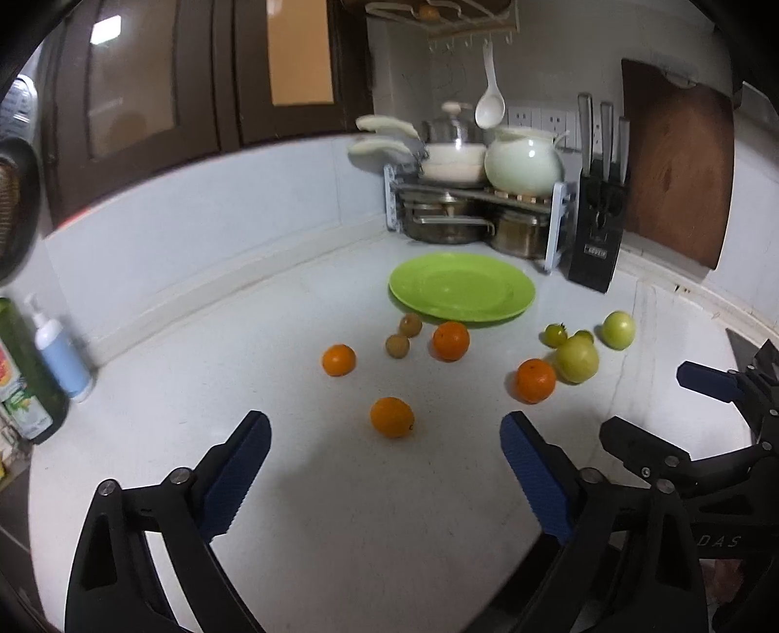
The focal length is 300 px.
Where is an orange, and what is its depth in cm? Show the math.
Position in the image: (451, 341)
Opposite edges: (445, 361), (455, 322)
Apparent size = √((455 - 445)² + (361 - 322)²) = 40 px
True size ≈ 4.3 cm
Depth = focal length · true size / apparent size = 300 · 4.3 / 40 = 32.2 cm
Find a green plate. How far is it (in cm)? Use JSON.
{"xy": [461, 287], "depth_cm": 45.0}
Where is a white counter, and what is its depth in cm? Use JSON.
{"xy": [340, 511], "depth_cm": 19.2}
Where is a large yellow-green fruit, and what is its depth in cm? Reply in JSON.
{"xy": [576, 359], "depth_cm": 25.4}
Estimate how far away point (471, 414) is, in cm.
26.0
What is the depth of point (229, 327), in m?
0.406
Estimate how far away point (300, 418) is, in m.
0.268
